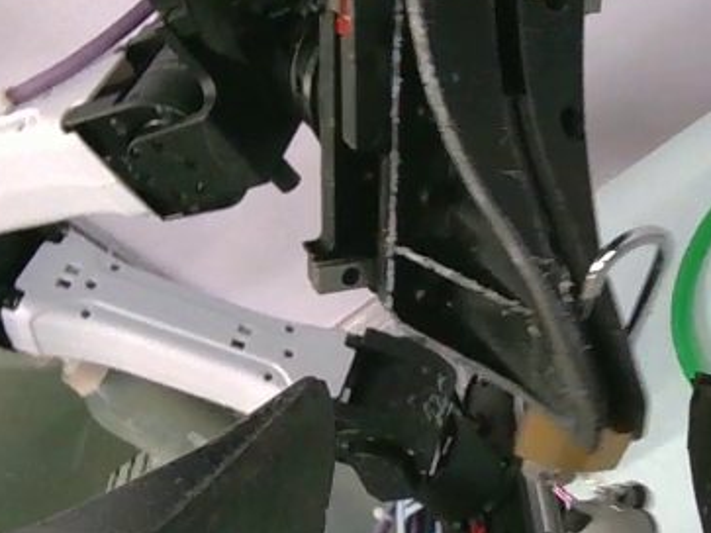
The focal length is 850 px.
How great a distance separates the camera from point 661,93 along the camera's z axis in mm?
734

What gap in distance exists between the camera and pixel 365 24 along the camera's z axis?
0.697ft

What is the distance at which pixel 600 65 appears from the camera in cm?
72.3

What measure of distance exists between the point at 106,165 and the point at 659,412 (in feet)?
1.172

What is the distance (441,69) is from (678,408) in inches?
15.09

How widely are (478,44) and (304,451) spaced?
0.121 metres

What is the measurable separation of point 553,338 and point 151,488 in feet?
0.395

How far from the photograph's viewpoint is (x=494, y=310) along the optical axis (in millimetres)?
216

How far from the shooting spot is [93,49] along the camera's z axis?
0.397 m

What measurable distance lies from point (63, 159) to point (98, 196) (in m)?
0.020

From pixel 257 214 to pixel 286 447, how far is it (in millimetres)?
732

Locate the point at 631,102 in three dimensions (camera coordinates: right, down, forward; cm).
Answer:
(25.1, -15.0, 74.1)

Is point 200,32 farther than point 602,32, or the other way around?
point 602,32

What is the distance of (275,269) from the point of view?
0.878m

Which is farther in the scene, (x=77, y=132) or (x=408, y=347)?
(x=408, y=347)

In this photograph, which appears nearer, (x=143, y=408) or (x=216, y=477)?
(x=216, y=477)

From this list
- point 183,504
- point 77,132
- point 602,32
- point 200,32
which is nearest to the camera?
point 183,504

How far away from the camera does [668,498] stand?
1.560 feet

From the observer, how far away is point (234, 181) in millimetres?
345

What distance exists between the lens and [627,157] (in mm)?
774

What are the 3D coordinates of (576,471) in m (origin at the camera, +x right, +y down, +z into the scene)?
(0.055, 0.051, 0.203)

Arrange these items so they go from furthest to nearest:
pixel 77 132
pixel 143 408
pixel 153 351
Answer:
1. pixel 143 408
2. pixel 153 351
3. pixel 77 132

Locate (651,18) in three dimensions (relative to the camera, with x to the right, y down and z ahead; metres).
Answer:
(0.253, -0.213, 0.694)
